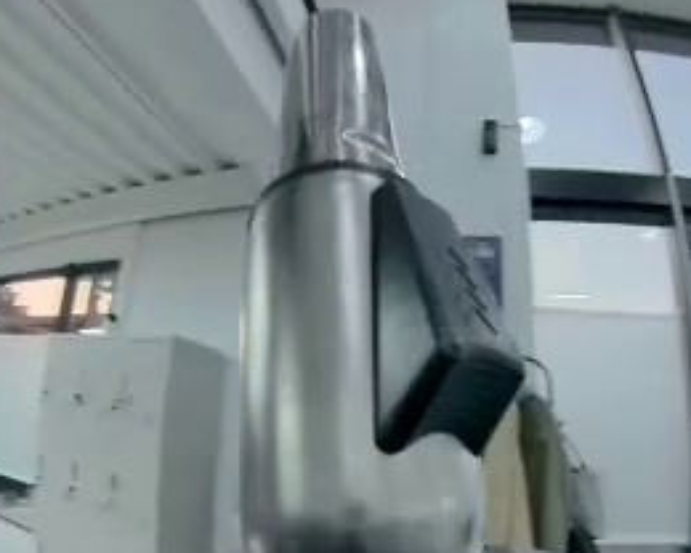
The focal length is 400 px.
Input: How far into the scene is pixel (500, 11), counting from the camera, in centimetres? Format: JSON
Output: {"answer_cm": 254.7}
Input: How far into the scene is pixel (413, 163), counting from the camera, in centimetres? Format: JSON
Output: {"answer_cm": 224.6}
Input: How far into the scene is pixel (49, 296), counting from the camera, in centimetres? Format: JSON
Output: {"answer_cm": 318.6}
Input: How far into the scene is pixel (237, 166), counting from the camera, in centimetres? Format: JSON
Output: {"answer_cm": 251.5}
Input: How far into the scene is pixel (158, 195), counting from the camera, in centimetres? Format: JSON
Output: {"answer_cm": 265.9}
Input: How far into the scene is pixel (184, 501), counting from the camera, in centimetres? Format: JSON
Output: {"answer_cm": 168.7}
